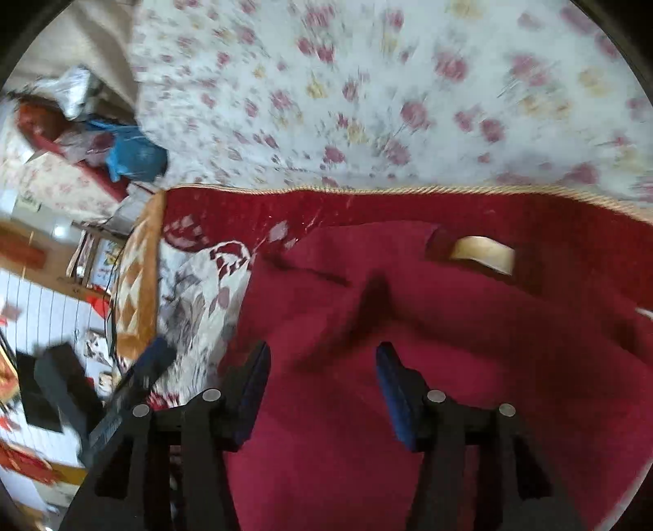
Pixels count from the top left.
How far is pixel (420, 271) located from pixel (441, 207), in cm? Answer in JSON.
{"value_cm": 7.7}
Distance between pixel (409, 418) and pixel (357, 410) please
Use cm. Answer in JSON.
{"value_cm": 10.7}
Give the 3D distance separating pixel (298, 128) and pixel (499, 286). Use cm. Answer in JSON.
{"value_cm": 26.5}
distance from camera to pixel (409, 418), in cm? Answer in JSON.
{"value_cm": 6.8}
